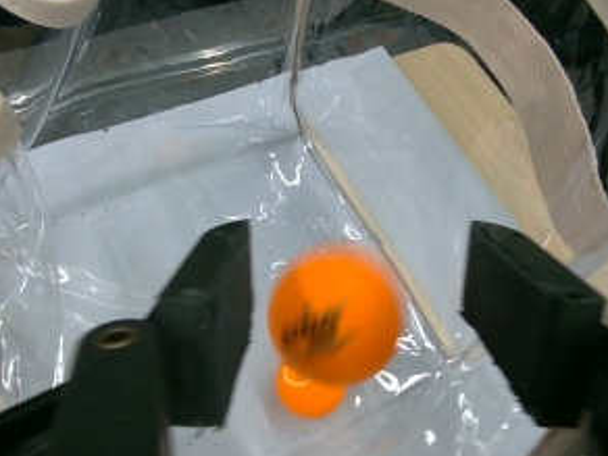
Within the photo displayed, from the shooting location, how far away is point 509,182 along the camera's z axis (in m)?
0.364

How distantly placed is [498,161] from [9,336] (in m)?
0.365

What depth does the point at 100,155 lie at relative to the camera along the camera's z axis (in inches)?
12.79

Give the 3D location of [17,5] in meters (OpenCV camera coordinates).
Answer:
(-0.084, -0.065, 0.135)

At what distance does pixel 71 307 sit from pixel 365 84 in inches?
10.90

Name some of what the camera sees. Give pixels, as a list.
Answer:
- blurred orange ball [334,313]

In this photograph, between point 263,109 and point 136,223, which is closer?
point 136,223

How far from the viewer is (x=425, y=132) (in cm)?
36.6

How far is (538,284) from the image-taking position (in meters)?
0.069

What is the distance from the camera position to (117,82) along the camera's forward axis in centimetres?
35.2

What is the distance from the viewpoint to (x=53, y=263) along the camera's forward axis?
29.0cm

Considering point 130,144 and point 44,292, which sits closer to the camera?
point 44,292

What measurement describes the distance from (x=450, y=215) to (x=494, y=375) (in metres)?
0.115

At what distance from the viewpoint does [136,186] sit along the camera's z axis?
1.044 ft

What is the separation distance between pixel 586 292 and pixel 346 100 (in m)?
0.324

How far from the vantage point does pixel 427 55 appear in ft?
1.356

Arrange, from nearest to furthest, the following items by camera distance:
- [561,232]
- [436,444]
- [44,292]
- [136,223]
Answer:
[561,232] → [436,444] → [44,292] → [136,223]

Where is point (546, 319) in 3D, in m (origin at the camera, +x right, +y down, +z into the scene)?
(0.037, 0.014, 0.067)
